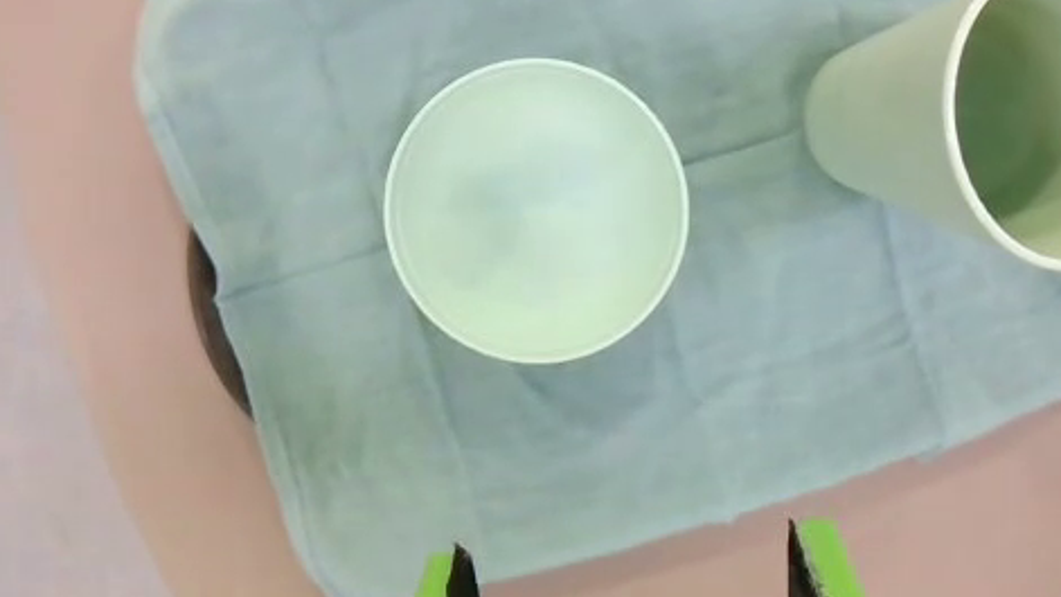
teleop here, will the bowl fit between the pads at 5 centimeters open?
No

Say the depth of the bowl. Measure in centimetres.
34.6

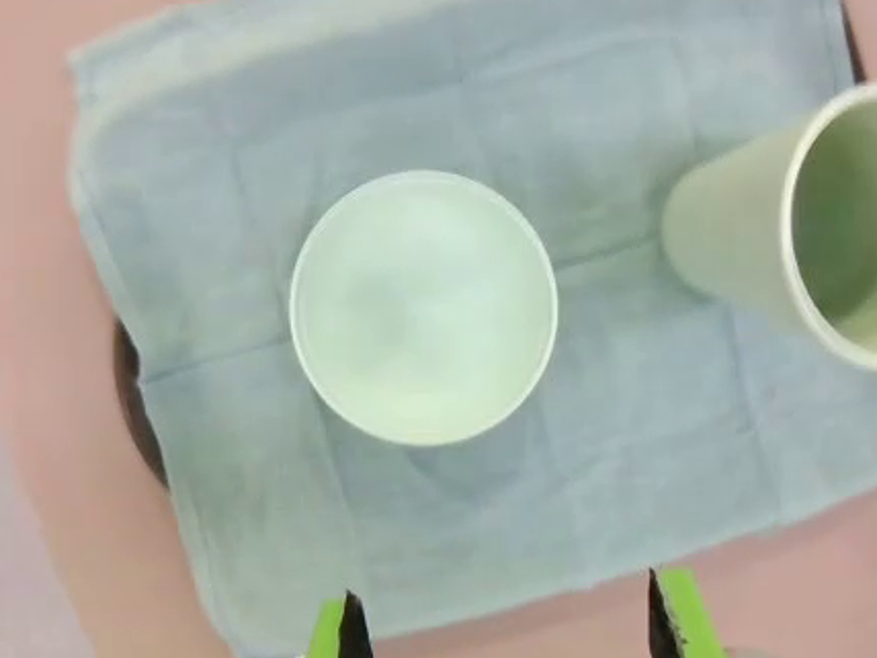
Say the depth of the cup @ column 849, row 224. Measure in centimetres.
28.6

